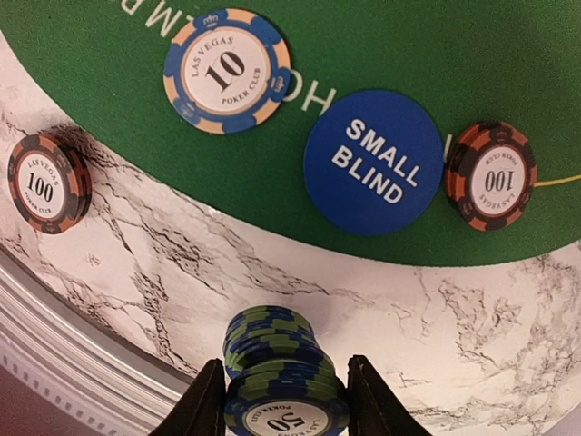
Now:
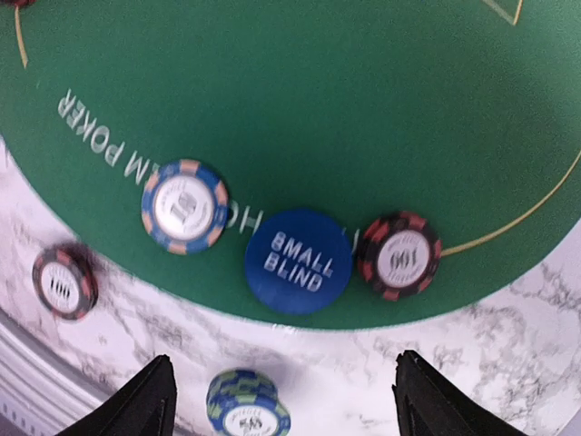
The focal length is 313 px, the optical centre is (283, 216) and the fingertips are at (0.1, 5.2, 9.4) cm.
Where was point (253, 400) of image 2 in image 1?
[294, 352]
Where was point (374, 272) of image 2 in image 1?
[467, 190]
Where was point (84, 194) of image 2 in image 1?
[86, 56]
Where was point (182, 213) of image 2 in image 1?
[222, 80]
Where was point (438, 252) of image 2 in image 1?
[533, 181]
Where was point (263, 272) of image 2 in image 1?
[329, 171]
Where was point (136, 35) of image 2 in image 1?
out of view
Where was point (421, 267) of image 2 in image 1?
[514, 195]
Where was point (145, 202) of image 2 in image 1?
[171, 62]
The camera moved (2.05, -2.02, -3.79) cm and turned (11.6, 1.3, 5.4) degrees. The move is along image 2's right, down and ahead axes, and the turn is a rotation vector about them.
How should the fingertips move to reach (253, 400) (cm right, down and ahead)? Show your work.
In image 1: (294, 352)
Lens distortion: too large to triangulate
Depth: about 12.8 cm
Right of the camera: about -1.4 cm
Down from the camera: about 8.6 cm
Offset = (right, down, depth) - fingertips = (-1.4, 8.6, 12.8) - (0.1, 5.2, 9.4) = (-1.5, 3.4, 3.4) cm
Would closing now pinch that exact spot? no
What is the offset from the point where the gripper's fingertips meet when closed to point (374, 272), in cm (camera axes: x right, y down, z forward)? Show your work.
In image 1: (467, 190)
Lens distortion: too large to triangulate
Depth: about 13.6 cm
Right of the camera: about 4.1 cm
Down from the camera: about 2.6 cm
Offset = (right, down, depth) - fingertips = (4.1, 2.6, 13.6) - (0.1, 5.2, 9.4) = (4.0, -2.6, 4.2) cm
Would closing now pinch that exact spot? no
